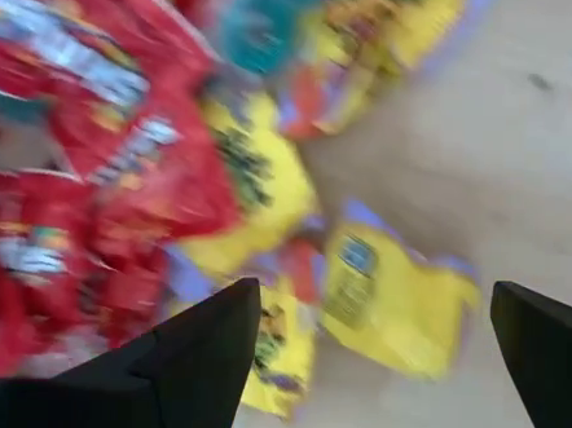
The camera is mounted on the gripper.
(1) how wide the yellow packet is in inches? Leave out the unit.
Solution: 2
